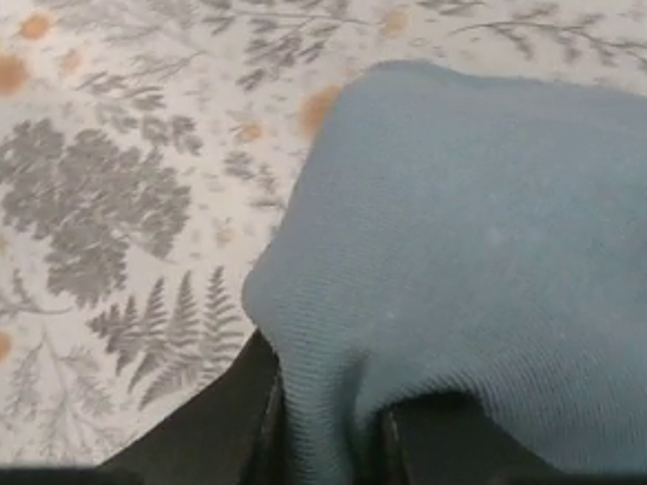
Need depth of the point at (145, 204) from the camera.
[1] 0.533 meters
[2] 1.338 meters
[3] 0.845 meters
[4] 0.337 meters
[1]
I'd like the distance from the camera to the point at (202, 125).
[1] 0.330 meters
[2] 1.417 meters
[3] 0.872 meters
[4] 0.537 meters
[4]
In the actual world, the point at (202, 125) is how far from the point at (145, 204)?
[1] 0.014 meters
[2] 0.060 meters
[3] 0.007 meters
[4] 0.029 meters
[2]
